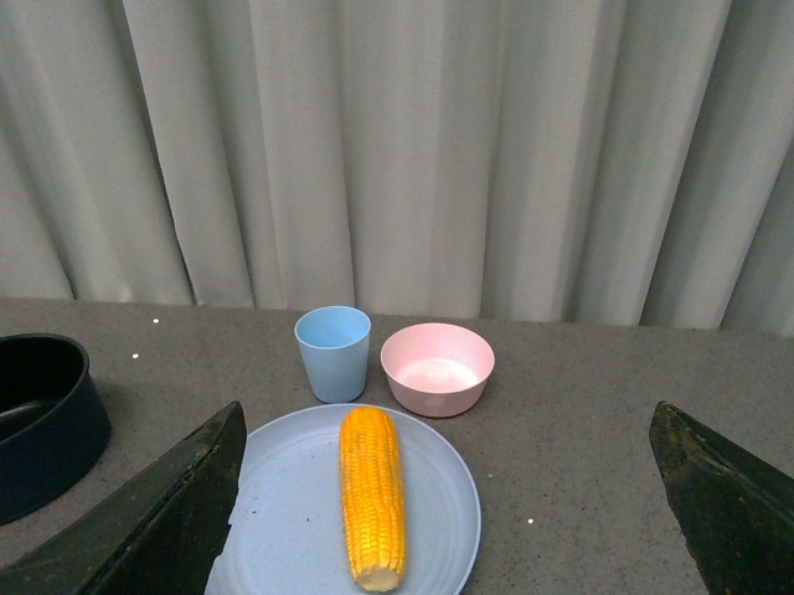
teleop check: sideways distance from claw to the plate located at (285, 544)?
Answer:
Roughly 9.6 cm left.
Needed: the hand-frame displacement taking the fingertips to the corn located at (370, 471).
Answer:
3.0 cm left, 24.0 cm down and 19.5 cm forward in the hand's frame.
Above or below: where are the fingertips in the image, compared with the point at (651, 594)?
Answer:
In the image, the fingertips are above the point at (651, 594).
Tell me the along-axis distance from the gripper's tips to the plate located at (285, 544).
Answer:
Something like 16.2 cm.
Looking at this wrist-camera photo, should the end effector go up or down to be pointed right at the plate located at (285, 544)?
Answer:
That's a move down.
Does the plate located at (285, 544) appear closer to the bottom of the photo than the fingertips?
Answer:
Yes.
